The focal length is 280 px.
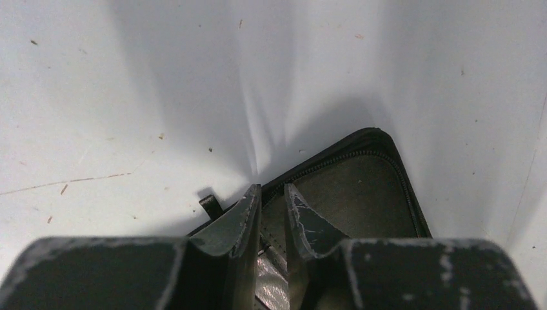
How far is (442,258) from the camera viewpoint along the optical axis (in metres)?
0.033

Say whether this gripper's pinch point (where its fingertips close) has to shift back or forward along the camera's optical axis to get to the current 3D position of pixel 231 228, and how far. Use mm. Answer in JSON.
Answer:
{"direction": "back", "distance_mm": 64}

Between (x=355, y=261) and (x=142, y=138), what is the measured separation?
125mm

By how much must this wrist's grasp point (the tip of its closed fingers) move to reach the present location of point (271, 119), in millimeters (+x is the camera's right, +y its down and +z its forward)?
(0, -38, -6)

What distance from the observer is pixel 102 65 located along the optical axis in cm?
11.7

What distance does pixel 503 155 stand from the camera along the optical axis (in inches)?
7.63

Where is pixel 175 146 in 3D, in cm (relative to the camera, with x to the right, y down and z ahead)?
(-5.0, -0.4, 13.8)

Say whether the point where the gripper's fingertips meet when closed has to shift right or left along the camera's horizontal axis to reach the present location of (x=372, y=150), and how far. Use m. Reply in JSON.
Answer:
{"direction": "right", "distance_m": 0.058}

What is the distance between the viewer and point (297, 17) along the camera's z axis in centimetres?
12.7

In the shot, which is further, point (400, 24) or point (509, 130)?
point (509, 130)

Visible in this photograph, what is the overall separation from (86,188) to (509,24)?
242mm

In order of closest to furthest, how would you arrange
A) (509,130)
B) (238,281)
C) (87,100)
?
(238,281) < (87,100) < (509,130)

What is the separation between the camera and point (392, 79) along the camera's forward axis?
0.150 m

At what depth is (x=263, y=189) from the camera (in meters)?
0.155

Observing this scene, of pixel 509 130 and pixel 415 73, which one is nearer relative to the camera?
pixel 415 73

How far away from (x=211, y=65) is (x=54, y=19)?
0.061 metres

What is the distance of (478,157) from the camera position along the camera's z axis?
7.43 inches

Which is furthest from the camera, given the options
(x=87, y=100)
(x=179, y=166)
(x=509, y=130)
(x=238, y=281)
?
(x=509, y=130)

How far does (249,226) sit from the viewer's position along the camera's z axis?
8.8 cm

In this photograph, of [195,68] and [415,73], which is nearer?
[195,68]

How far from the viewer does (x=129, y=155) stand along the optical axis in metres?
0.134

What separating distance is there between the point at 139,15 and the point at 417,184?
184 mm

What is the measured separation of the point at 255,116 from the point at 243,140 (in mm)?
14

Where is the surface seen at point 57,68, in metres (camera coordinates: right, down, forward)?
(-0.090, -0.036, 0.113)

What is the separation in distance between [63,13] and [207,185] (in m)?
0.095

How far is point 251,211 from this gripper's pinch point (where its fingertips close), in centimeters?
4.8

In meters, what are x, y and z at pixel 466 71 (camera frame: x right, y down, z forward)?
(0.110, -0.049, 0.159)
